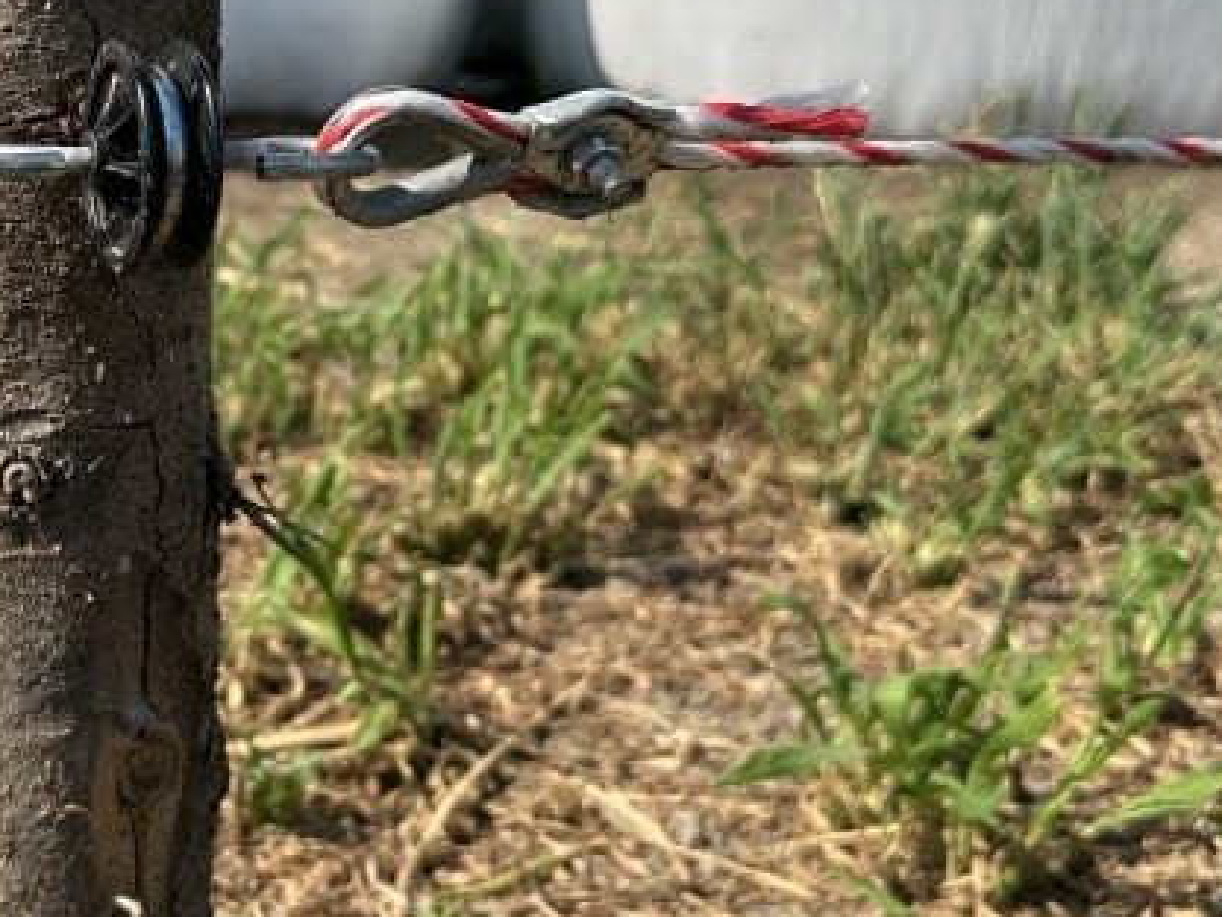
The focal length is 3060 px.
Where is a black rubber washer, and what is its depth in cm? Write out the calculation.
Position in the image: (124, 157)
Edges: (121, 45), (127, 268)
Size in the image = √((127 - 121)² + (268 - 45)²) = 223 px
True size ≈ 4.5 cm
Depth = focal length × true size / size in the image = 3060 × 4.5 / 223 = 61.7 cm
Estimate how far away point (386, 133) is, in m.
0.635
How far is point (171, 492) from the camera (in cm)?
70.8
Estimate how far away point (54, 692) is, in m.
0.705
